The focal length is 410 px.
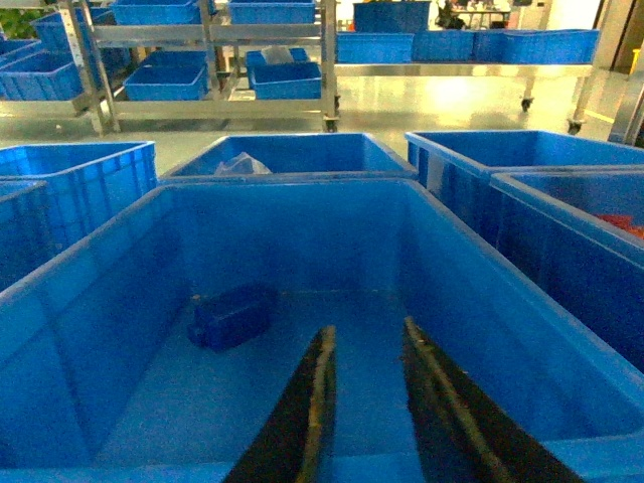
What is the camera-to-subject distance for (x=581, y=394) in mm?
185

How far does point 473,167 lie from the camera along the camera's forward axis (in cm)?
56.2

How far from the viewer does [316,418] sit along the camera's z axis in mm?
68

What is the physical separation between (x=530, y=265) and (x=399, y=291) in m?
0.160

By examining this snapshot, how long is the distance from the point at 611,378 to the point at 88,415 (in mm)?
340

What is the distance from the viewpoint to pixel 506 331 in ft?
0.832

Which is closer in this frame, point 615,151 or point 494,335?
point 494,335

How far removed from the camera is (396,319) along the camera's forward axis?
1.594ft

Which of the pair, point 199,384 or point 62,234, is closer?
point 199,384

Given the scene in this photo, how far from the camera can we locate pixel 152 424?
354 millimetres

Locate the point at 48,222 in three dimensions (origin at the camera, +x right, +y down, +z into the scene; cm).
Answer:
(-38.7, -3.5, 55.2)

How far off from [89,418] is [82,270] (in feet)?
0.374

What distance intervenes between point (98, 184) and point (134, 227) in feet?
1.217

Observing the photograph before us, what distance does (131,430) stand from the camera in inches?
13.62

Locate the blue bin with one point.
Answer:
(303,185)

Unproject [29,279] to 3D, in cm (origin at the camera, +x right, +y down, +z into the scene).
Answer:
(-19.2, 2.0, 25.7)

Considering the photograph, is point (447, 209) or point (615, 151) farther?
point (615, 151)

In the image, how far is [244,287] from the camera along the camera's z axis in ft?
1.573
